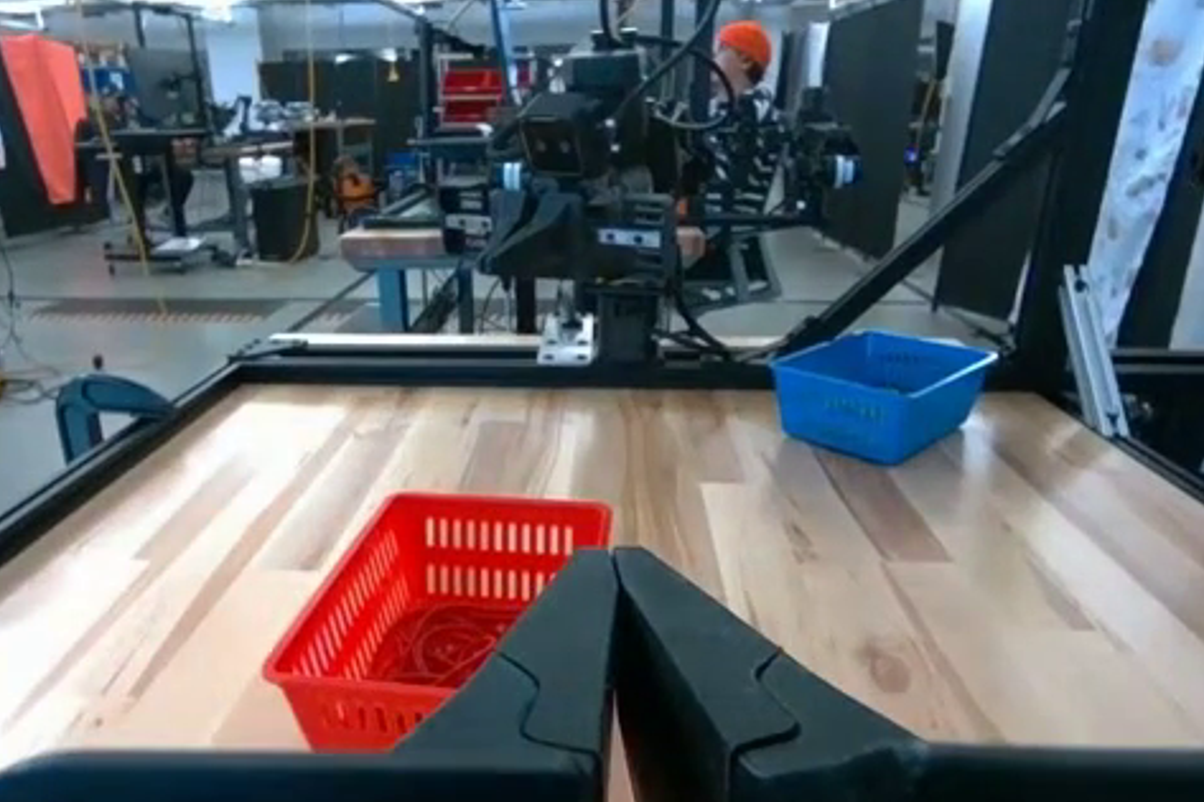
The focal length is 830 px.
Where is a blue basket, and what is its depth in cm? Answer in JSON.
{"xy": [851, 416], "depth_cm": 58.3}
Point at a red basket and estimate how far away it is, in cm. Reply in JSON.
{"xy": [454, 556], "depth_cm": 41.5}
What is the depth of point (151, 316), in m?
4.446
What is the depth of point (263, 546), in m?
0.488
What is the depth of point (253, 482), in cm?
57.4
